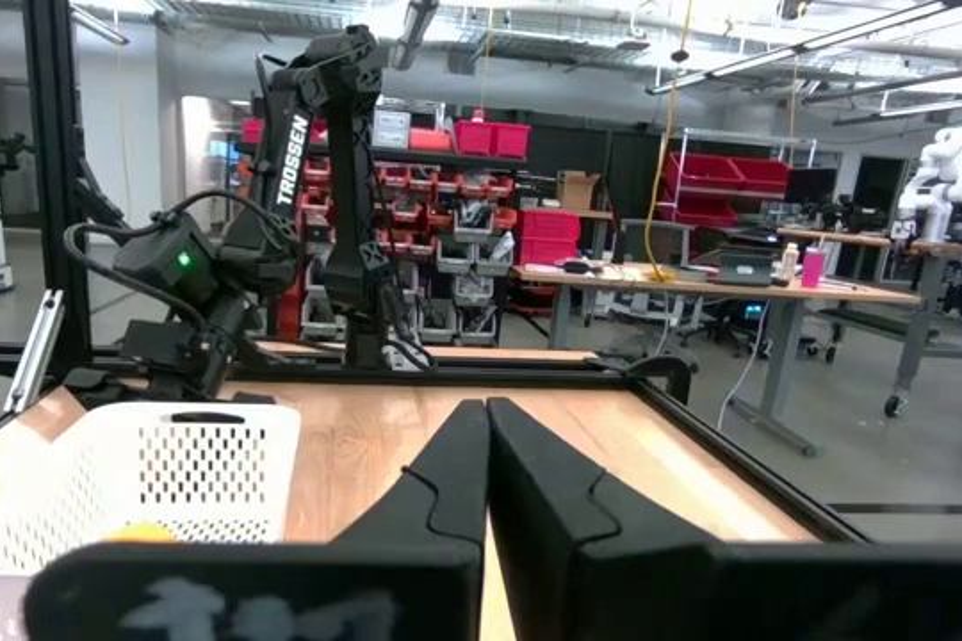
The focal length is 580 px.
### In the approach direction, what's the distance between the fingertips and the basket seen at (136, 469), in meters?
Close to 0.265 m.

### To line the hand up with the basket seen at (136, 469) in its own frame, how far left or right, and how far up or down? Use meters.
It's 0.227 m to the left and 0.197 m down in the gripper's frame.

